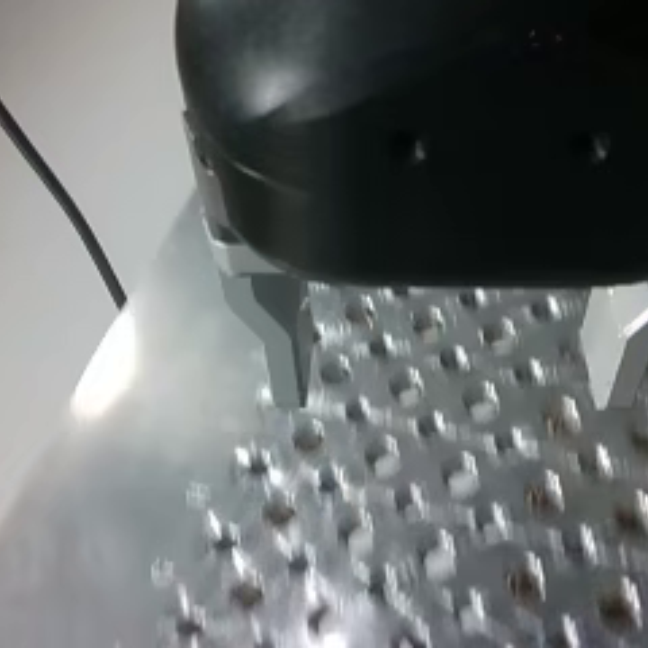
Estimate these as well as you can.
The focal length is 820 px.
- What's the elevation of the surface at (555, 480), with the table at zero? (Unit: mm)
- About 0 mm.
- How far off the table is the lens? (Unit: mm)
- About 185 mm.
